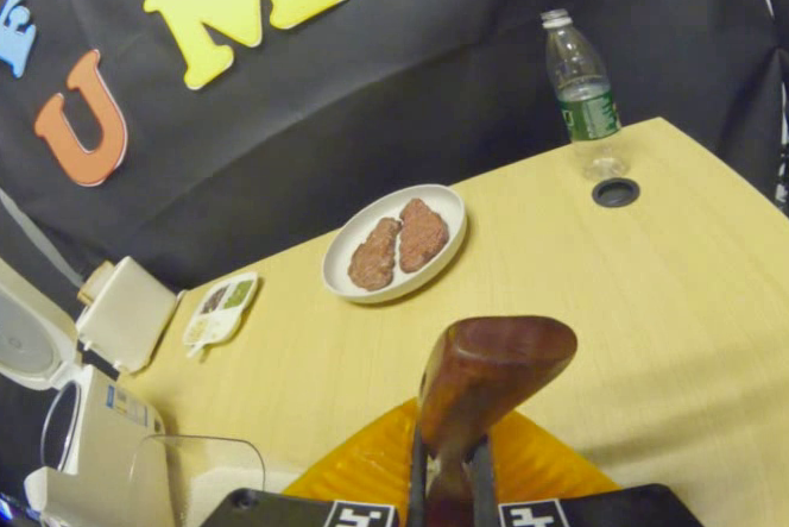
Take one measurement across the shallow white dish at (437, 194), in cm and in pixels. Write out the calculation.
Real size ≈ 19.8 cm
Edges: (324, 284), (464, 207)
Size in pixels = sqrt((464 - 324)^2 + (284 - 207)^2) = 160 px
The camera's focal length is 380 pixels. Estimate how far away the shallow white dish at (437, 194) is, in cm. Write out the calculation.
Distance from the camera = focal length * real size / size in pixels = 380 * 19.8 / 160 = 47.0 cm
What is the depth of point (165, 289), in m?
0.642
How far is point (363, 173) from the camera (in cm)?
61.4
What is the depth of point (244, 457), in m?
0.292
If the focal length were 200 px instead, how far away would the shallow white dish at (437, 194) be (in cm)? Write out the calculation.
Distance from the camera = focal length * real size / size in pixels = 200 * 19.8 / 160 = 24.8 cm
